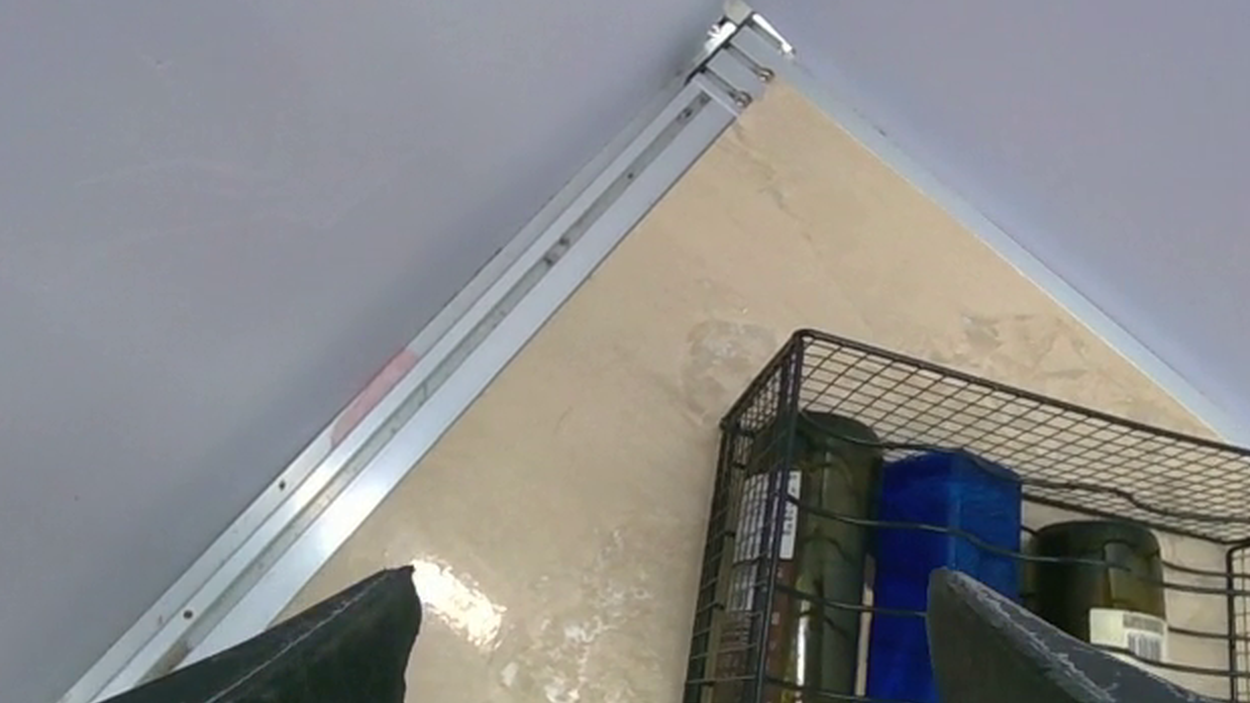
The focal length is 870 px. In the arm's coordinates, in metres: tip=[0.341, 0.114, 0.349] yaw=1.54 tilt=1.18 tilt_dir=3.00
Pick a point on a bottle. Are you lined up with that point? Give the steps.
Bottle: pixel (1099, 568)
Going straight down, the gripper lands at: (536, 684)
Gap right in the picture ~ 0.298 m
Gap up in the picture ~ 0.062 m
Picture right, in the arm's axes = (cos(yaw), sin(yaw)) = (cos(1.54), sin(1.54)) = (0.031, 1.000)
Picture up, in the arm's axes = (-sin(yaw), cos(yaw)) = (-1.000, 0.031)
Move = gap right * picture right + gap up * picture up = 0.298 * (0.031, 1.000) + 0.062 * (-1.000, 0.031) = (-0.053, 0.300) m
New position = tip + move = (0.341, 0.114) + (-0.053, 0.300) = (0.288, 0.414) m
Distance to move = sqrt((-0.053)**2 + 0.300**2) = 0.305 m
Lined up (within 0.02 m)? 0.305 >= 0.02, so no
